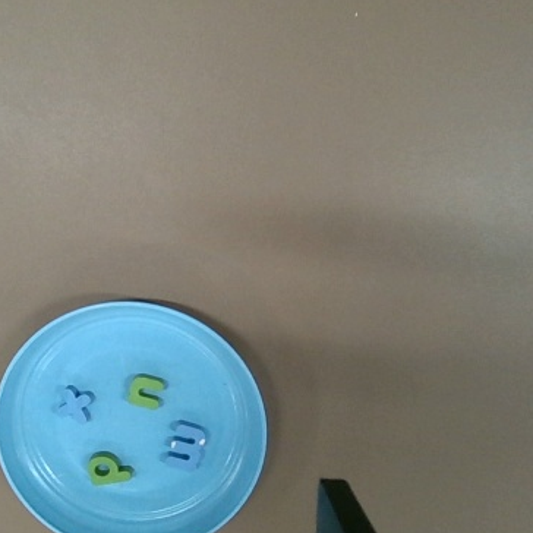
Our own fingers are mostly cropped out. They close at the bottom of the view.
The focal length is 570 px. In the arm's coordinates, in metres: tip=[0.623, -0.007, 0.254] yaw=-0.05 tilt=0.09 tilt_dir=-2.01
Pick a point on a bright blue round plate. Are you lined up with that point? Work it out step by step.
Bright blue round plate: pixel (131, 418)
Where the gripper would land: (182, 326)
Error right in the image ≈ -0.042 m
Error up in the image ≈ -0.074 m
Image right, in the arm's axes = (cos(yaw), sin(yaw)) = (cos(-0.05), sin(-0.05)) = (0.999, -0.050)
Image up, in the arm's axes = (-sin(yaw), cos(yaw)) = (0.050, 0.999)
Move = error right * image right + error up * image up = -0.042 * (0.999, -0.050) + (-0.074) * (0.050, 0.999) = (-0.046, -0.072) m
Goal = tip + move = (0.623, -0.007) + (-0.046, -0.072) = (0.577, -0.079) m
Length of the move = sqrt((-0.046)^2 + (-0.072)^2) = 0.085 m
Lined up (within 0.02 m)? 0.085 >= 0.02, so no
